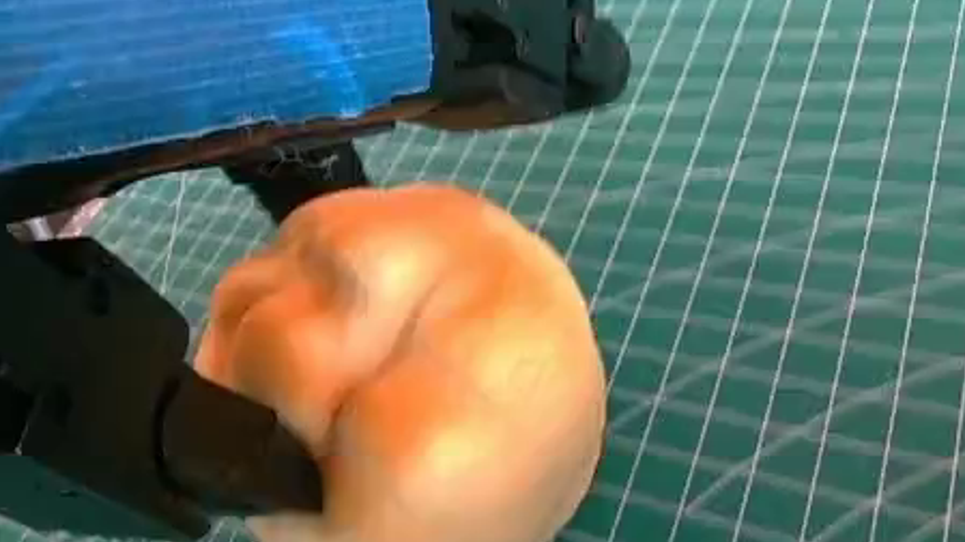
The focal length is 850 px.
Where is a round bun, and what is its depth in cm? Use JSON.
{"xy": [413, 330], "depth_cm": 12.6}
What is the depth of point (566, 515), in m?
0.137
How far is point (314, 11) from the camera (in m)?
0.069
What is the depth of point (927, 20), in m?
0.193
